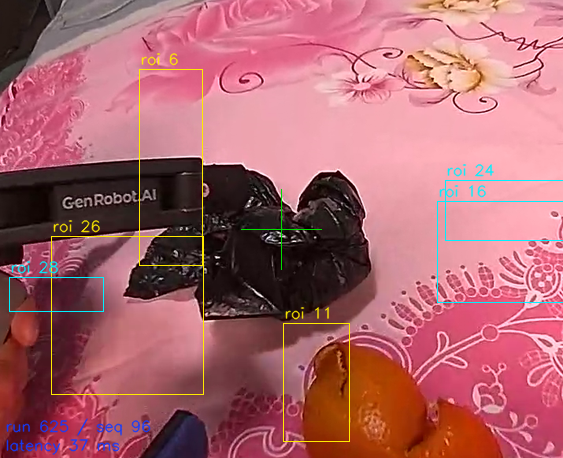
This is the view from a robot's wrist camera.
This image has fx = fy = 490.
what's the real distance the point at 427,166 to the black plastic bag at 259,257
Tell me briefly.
125mm or so.

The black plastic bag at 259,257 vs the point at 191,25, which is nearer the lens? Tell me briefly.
The black plastic bag at 259,257, it seems.

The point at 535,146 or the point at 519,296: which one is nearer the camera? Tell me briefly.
The point at 519,296 is nearer the lens.

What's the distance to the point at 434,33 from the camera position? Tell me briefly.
Around 398mm.

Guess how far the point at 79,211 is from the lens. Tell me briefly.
It's roughly 132mm from the lens.

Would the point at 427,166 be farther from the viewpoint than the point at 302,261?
yes

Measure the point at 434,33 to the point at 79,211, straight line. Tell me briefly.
It comes to 368mm.

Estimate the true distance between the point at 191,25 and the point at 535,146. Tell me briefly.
About 445mm apart.

